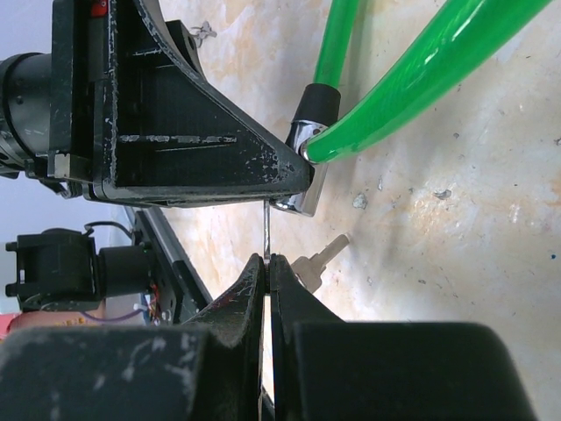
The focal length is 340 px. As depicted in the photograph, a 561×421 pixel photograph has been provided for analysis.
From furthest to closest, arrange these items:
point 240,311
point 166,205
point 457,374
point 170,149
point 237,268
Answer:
point 237,268
point 166,205
point 170,149
point 240,311
point 457,374

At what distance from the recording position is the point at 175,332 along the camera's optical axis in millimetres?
33

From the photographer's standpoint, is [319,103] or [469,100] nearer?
[469,100]

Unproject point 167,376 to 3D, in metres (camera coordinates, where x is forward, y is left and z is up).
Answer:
(0.031, 0.010, -0.015)

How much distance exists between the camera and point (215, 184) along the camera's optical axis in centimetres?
14.4

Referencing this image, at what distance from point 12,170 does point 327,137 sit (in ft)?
0.556

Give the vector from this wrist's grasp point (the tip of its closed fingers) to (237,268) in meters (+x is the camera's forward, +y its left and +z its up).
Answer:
(0.129, 0.030, -0.025)

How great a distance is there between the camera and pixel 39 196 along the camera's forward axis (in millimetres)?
632

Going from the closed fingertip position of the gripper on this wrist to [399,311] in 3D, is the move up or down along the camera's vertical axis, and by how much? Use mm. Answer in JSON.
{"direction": "down", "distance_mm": 24}

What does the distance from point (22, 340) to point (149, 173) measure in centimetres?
12.3

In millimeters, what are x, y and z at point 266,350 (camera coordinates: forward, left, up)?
(75, 3, -30)

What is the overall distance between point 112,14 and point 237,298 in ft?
0.421

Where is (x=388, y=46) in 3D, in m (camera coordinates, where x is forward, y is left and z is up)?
(0.154, -0.049, 0.075)

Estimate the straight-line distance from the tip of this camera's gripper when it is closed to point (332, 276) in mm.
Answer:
53

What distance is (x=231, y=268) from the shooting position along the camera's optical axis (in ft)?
0.940

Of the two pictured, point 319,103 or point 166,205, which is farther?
point 166,205

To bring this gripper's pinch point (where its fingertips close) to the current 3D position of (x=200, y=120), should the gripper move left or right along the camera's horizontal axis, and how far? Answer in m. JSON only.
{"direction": "left", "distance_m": 0.031}

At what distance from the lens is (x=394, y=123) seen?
0.256 feet

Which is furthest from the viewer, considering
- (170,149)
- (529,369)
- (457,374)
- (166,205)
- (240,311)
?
(166,205)

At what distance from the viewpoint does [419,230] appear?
0.475ft

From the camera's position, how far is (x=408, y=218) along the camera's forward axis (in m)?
0.149

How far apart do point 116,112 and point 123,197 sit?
0.113ft

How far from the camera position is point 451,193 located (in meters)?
0.133

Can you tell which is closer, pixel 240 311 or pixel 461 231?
pixel 240 311

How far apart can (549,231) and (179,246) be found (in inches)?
14.27

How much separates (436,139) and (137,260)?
15.23 inches

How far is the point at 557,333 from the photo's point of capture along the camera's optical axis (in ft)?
0.351
